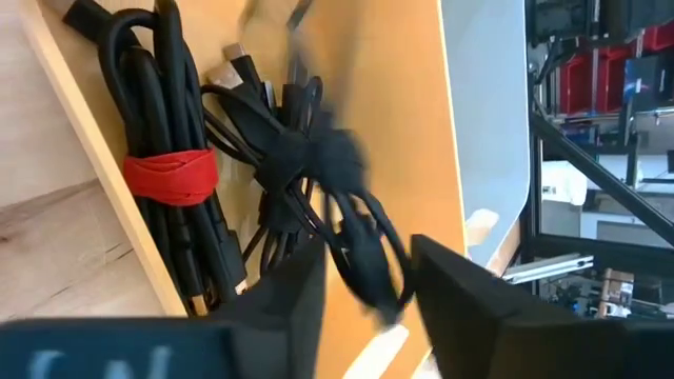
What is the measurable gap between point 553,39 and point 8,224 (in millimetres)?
599

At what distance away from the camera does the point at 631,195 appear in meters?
0.488

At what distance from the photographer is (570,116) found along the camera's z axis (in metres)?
3.477

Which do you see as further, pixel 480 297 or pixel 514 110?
pixel 514 110

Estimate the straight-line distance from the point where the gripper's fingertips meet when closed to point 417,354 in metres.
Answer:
0.079

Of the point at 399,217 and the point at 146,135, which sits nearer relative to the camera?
the point at 146,135

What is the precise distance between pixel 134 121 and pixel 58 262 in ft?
0.195

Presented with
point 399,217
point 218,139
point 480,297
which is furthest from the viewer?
point 399,217

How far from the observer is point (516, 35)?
0.823 feet

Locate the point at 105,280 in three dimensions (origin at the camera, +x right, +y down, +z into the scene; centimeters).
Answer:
(-9.1, 3.4, 13.2)

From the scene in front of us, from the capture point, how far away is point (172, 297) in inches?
4.15

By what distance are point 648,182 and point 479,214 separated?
158.86 inches

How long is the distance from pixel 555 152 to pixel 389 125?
0.464 m

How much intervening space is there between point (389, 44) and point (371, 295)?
0.399 ft

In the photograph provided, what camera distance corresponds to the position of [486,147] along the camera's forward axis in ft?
0.966

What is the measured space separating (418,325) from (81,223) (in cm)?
15.4

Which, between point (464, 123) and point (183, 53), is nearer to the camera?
point (183, 53)

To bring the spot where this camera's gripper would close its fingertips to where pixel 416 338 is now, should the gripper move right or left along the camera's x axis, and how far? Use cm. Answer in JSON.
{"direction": "right", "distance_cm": 2.8}

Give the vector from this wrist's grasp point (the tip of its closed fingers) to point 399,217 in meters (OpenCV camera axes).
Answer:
(0.026, -0.004, 0.094)

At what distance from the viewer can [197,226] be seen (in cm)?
12.4

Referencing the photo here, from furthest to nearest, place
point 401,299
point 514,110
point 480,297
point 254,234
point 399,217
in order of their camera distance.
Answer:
1. point 514,110
2. point 399,217
3. point 254,234
4. point 401,299
5. point 480,297

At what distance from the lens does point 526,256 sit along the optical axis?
604 mm

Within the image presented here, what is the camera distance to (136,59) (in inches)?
4.21

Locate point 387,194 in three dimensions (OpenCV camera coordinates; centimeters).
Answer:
(2.8, 0.1, 20.2)

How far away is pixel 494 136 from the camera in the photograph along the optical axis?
0.940ft

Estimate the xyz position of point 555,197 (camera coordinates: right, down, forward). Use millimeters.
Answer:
(2120, 47, 3326)

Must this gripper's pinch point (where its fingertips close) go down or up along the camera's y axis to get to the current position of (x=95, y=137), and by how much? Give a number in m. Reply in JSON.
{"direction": "up", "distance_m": 0.033}
